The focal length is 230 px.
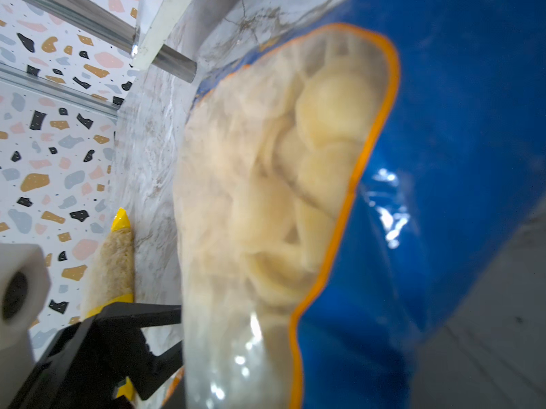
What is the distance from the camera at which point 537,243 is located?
0.07 meters

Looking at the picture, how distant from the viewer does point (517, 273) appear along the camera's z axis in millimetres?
67

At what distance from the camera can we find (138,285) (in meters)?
0.34

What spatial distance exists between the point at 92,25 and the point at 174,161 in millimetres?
141

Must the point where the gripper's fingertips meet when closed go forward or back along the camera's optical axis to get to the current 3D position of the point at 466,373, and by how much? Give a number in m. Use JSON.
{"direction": "back", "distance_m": 0.022}

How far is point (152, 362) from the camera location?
16.3cm

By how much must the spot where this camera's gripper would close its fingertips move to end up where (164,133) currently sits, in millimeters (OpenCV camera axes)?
(-156, -148, 239)

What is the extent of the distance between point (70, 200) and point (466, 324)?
2.832 ft

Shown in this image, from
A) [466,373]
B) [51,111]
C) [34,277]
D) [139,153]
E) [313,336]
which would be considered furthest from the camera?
[51,111]

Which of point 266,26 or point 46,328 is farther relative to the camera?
point 46,328

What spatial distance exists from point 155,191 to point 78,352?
242mm

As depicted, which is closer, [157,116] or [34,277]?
[34,277]

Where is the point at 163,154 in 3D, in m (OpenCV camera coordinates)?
(-0.159, -0.067, 0.329)

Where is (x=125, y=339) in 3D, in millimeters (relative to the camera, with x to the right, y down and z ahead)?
(-96, 83, 148)

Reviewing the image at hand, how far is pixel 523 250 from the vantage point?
0.218 ft

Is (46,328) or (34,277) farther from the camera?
(46,328)

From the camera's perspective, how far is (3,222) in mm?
553

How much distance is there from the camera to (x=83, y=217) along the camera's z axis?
66.1cm

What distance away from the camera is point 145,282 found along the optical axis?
31.9cm

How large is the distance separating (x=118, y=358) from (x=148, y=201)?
0.802 feet

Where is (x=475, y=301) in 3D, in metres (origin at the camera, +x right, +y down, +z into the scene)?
(0.063, 0.028, 0.073)

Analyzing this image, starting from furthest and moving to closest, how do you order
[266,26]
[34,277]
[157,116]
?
[157,116] → [266,26] → [34,277]

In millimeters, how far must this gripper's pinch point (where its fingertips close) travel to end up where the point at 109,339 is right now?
118

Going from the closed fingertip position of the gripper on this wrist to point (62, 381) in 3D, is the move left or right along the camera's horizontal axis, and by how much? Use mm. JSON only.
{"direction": "left", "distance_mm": 102}

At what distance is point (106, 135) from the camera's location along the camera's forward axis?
0.72 m

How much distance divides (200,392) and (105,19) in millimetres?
298

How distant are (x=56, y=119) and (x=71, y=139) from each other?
6.1cm
